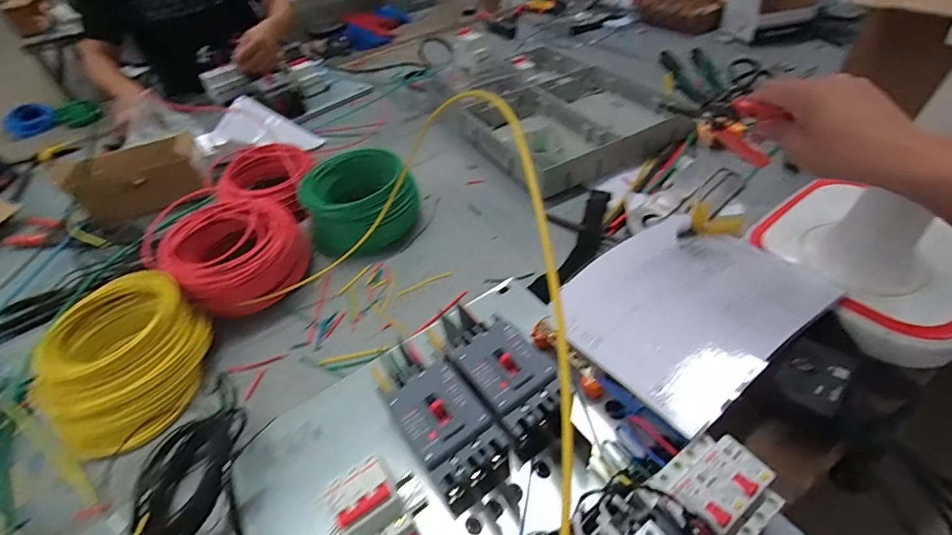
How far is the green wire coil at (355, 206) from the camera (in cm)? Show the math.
Edge pixels: (298, 202), (420, 202)
Physical size: about 20.7 cm
Apparent size = 420 - 298 = 122 px
Focal length: about 440 px
Distance = focal length * physical size / apparent size = 440 * 20.7 / 122 = 74.7 cm
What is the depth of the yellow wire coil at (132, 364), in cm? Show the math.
Edge pixels: (58, 437), (205, 314)
Physical size: about 24.0 cm
Apparent size = sqrt((205 - 58)^2 + (437 - 314)^2) = 192 px
Distance = focal length * physical size / apparent size = 440 * 24.0 / 192 = 55.0 cm
